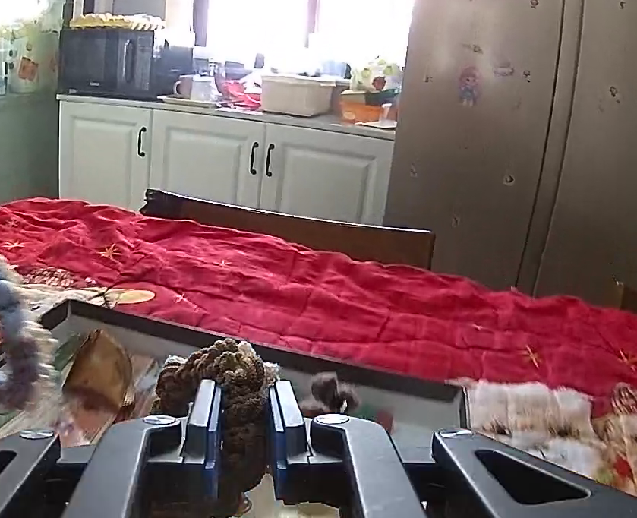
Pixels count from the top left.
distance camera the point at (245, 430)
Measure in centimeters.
13.0 centimeters

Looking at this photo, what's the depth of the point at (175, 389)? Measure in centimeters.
13.9 centimeters

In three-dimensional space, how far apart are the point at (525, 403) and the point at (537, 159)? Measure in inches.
42.6 inches

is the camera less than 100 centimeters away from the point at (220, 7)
no

